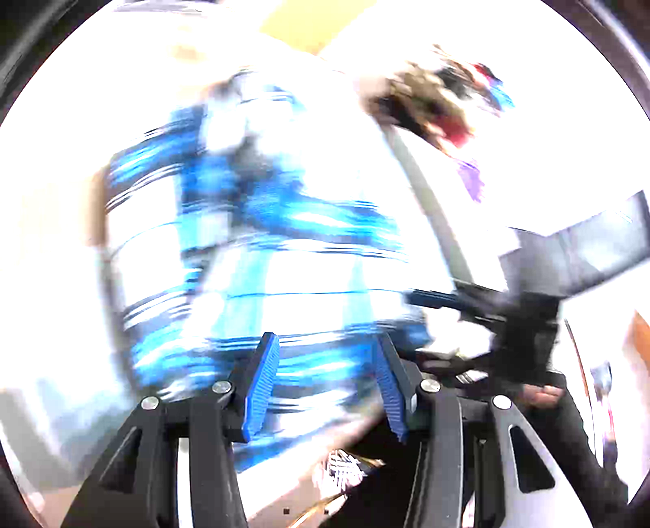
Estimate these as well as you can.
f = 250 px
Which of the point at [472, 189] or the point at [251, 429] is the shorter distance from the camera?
The point at [251, 429]
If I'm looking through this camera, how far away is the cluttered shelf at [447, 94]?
0.941 m
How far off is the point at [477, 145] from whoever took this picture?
1.130 m
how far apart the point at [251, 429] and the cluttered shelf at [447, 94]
1.504 m
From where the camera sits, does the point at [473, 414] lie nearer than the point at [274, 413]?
Yep
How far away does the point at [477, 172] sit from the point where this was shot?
1.060 m
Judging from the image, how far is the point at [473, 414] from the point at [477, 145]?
1.603 m
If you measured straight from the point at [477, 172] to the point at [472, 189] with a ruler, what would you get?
0.105 m
